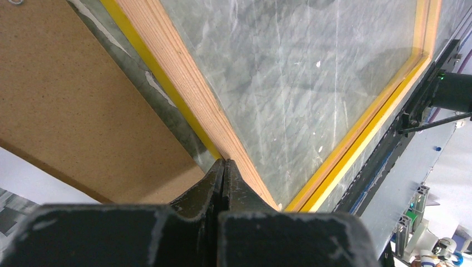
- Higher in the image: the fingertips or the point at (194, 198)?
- the fingertips
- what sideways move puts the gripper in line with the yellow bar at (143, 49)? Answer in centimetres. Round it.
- left 4 cm
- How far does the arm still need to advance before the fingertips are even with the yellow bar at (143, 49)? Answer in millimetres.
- 23 mm
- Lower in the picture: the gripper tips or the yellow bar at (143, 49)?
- the gripper tips
